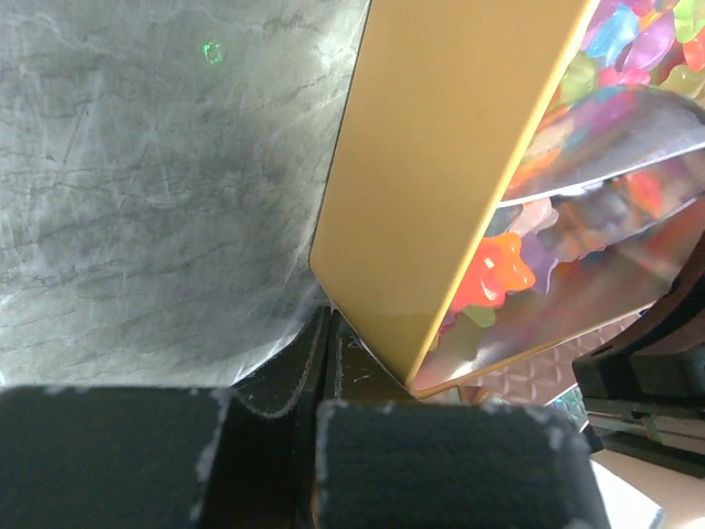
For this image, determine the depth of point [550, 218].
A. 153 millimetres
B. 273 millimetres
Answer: A.
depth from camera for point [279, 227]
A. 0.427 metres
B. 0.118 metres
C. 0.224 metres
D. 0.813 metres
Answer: B.
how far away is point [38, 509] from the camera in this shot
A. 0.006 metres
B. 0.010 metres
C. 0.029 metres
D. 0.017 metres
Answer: C.
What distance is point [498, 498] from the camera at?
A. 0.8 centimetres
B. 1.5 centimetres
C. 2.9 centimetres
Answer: C.
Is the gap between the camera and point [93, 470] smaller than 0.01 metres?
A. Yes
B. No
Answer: B.
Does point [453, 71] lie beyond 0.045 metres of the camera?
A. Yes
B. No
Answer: A.
